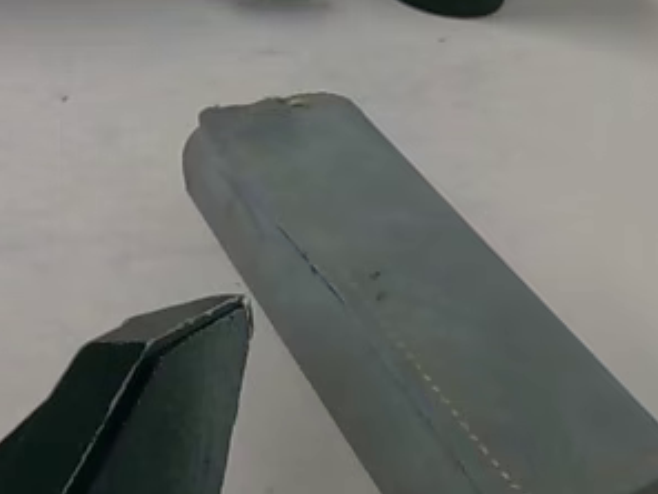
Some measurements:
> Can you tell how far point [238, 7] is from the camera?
It's 36.1 centimetres away.
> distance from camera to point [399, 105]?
Maybe 31.5 centimetres.
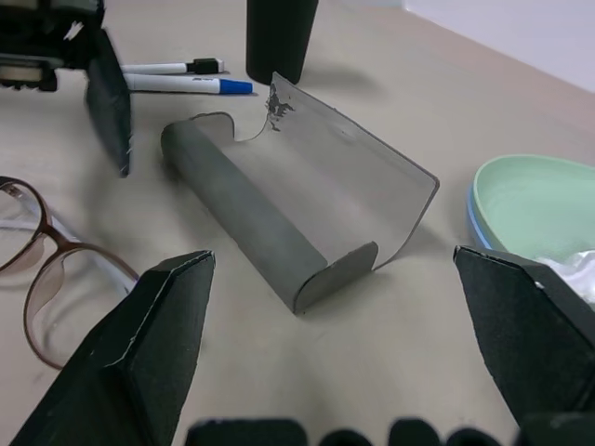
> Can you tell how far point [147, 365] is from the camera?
It's 6.3 centimetres away.
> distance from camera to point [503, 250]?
Maybe 19.1 centimetres.
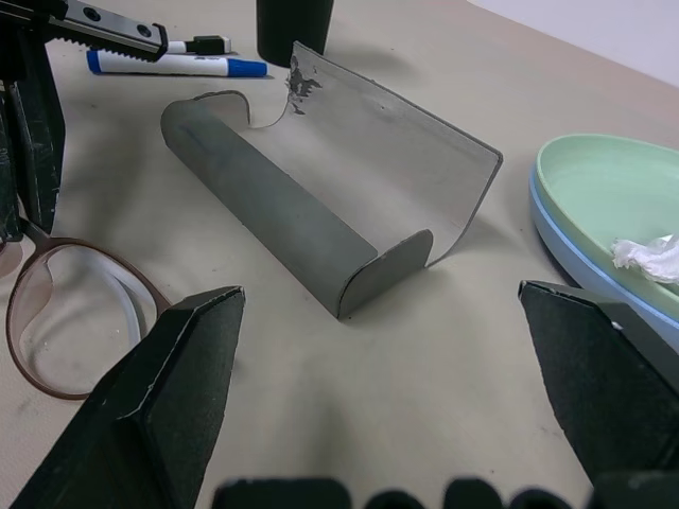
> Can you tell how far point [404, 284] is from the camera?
It's 18.6 centimetres away.
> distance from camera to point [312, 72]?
Maybe 24.6 centimetres.
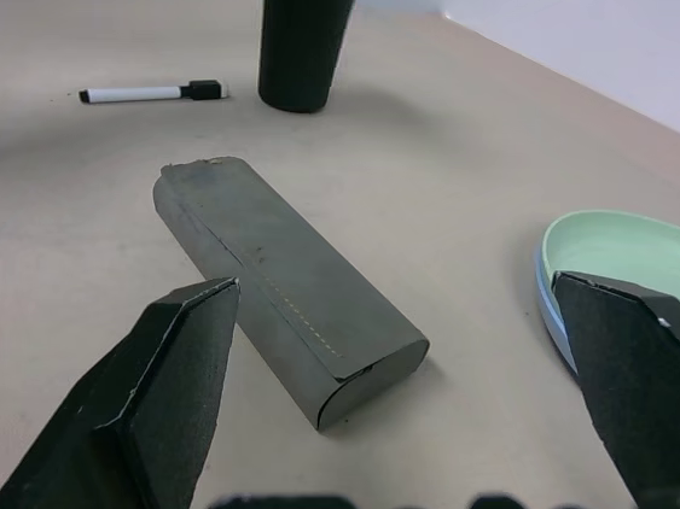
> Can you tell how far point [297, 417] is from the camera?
It's 17.9 centimetres away.
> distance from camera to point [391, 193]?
Maybe 32.4 centimetres.
